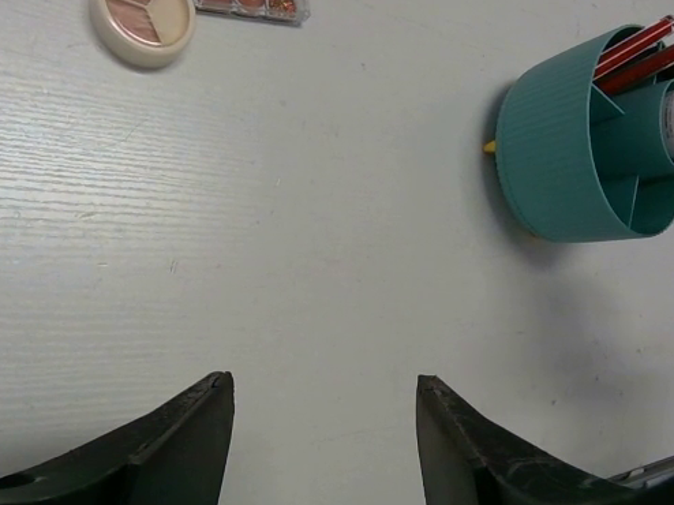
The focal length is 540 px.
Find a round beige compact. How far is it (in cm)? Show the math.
Location: (148, 27)
Opposite edges: (96, 30), (193, 30)
Size in the image = 193 - 96 = 97 px
True size ~ 4.7 cm
Distance from the camera = focal length * true size / size in the image = 540 * 4.7 / 97 = 26.2 cm
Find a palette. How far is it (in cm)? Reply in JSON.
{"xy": [292, 14], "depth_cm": 32.2}
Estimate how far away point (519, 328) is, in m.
0.459
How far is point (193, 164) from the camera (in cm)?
29.6
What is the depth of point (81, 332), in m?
0.268
